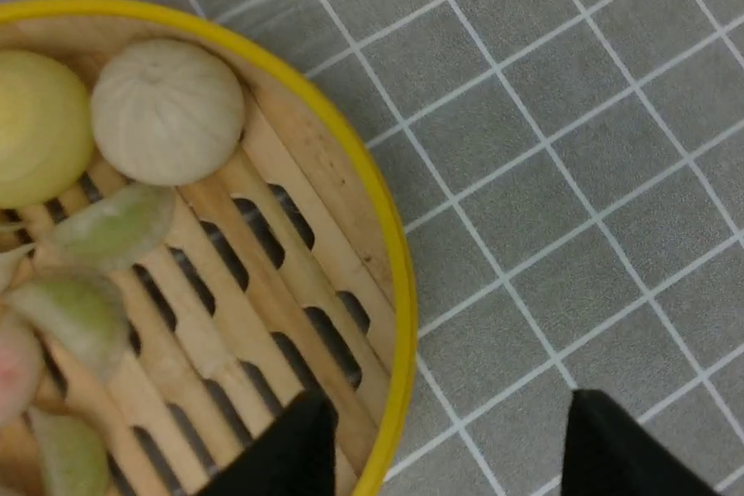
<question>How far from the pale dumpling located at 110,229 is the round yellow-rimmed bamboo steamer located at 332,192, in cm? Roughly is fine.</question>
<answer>8 centimetres or so.</answer>
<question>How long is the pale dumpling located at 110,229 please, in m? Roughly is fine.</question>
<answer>About 0.04 metres.</answer>
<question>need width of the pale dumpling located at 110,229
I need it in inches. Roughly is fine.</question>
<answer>Around 1 inch, I'd say.</answer>
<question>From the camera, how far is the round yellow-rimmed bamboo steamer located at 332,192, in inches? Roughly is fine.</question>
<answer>It's roughly 11 inches from the lens.</answer>
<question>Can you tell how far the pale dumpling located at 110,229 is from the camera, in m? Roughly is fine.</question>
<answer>Estimated at 0.26 metres.</answer>
